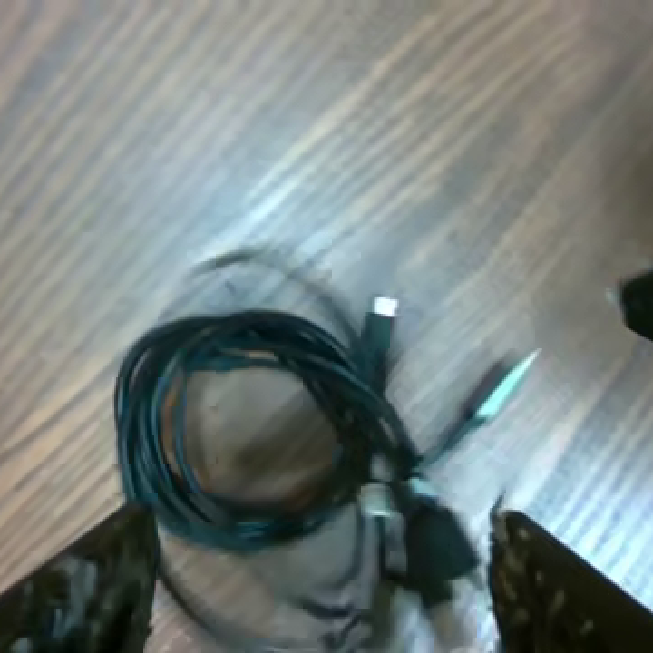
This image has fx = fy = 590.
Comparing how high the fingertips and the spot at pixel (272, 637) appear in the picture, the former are higher.
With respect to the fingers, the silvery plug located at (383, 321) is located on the right.
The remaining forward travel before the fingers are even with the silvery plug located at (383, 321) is 15.3 cm.
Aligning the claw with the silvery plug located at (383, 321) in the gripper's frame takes 2.1 cm right and 3.5 cm down.
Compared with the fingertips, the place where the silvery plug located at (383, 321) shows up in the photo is higher.
